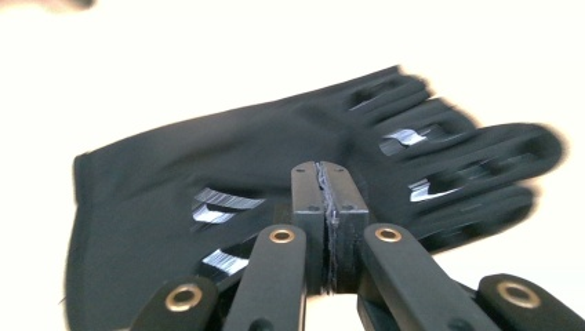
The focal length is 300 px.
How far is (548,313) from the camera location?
0.165 feet

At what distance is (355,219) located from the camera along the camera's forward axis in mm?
77

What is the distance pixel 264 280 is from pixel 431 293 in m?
0.030

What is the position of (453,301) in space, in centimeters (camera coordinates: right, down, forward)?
(2.8, 2.3, 5.1)

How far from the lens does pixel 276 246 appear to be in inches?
2.65

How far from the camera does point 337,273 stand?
78 mm

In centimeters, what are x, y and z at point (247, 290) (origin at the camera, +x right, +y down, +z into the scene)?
(-0.8, 2.3, 5.5)

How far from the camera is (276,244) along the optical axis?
6.8 cm

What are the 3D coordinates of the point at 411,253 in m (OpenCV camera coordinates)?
(0.026, 0.019, 0.064)

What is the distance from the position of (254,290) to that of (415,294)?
29 millimetres

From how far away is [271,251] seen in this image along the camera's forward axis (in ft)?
0.215

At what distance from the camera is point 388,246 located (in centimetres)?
6.7

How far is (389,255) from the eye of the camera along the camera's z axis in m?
0.064

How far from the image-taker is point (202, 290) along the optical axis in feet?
0.186
